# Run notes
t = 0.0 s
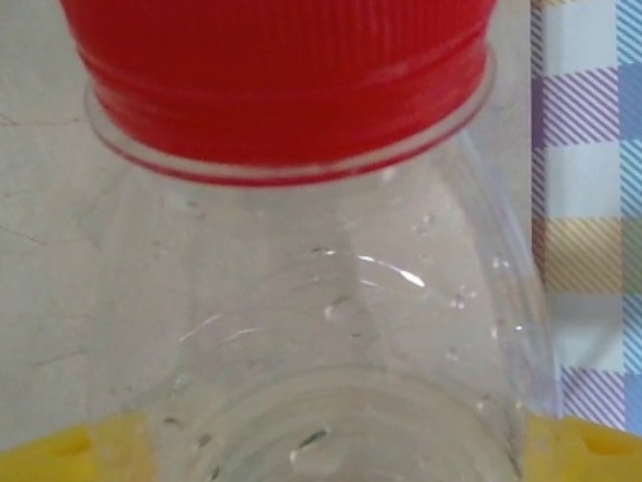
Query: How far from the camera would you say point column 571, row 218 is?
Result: 75.3 cm
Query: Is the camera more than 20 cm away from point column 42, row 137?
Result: yes
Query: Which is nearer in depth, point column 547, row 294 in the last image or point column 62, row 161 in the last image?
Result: point column 62, row 161 in the last image
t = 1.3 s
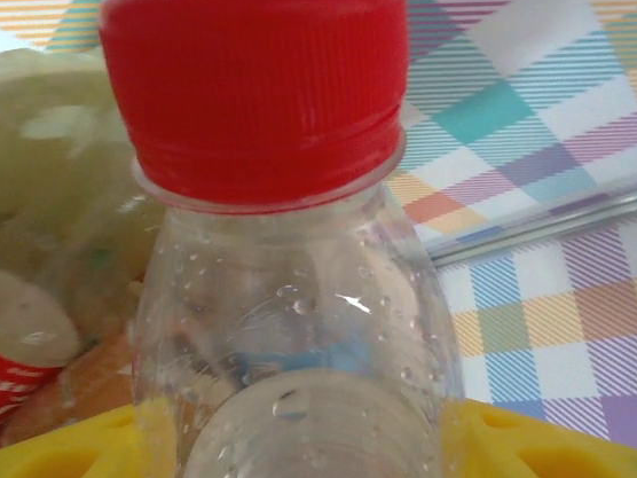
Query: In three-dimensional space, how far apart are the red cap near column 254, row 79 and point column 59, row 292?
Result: 17.0 cm
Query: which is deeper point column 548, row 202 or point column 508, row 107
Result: point column 548, row 202
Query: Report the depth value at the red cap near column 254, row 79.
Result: 6.2 cm
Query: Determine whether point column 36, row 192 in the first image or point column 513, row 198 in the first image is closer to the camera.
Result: point column 36, row 192 in the first image
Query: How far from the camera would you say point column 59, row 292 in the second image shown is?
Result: 18.9 cm
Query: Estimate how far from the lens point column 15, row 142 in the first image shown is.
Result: 25.7 cm
